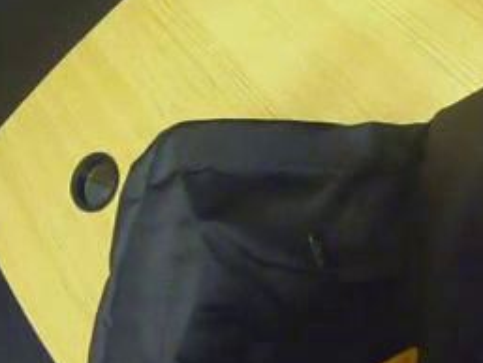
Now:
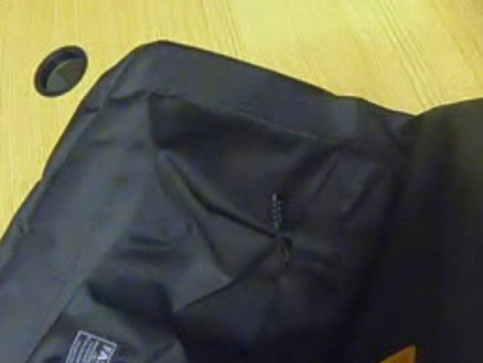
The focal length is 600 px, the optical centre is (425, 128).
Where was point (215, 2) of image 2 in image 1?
[209, 55]
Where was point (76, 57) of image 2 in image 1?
[101, 162]
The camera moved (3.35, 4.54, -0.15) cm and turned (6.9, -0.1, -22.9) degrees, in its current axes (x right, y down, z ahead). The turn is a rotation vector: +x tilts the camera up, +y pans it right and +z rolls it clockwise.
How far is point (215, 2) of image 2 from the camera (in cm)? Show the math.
In image 1: (209, 55)
Lens distortion: too large to triangulate
Depth ≈ 49.1 cm
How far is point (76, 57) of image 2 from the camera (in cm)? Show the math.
In image 1: (101, 162)
Lens distortion: too large to triangulate
Depth ≈ 47.0 cm
